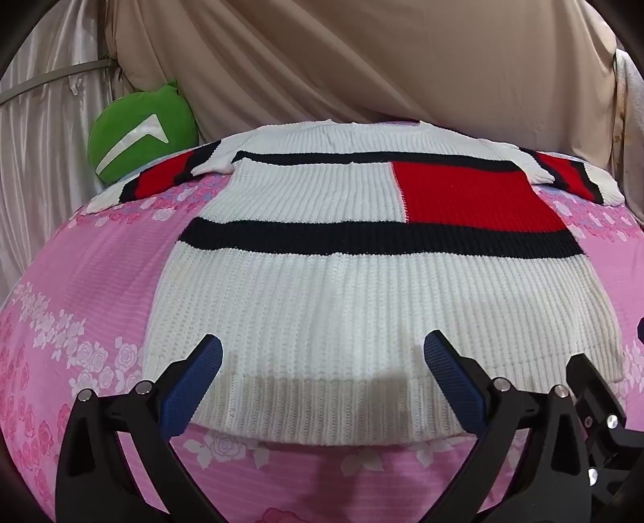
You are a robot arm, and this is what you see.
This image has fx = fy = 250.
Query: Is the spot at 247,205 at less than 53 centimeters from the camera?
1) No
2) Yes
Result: 2
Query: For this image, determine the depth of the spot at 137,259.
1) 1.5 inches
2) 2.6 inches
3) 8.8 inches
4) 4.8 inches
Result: 3
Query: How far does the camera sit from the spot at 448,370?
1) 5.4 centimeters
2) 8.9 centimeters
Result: 2
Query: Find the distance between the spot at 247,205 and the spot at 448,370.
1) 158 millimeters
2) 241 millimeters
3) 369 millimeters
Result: 2
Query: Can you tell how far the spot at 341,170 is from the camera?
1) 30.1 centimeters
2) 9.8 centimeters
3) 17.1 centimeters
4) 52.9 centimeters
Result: 1
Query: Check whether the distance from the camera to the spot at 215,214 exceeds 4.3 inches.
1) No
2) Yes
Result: 2
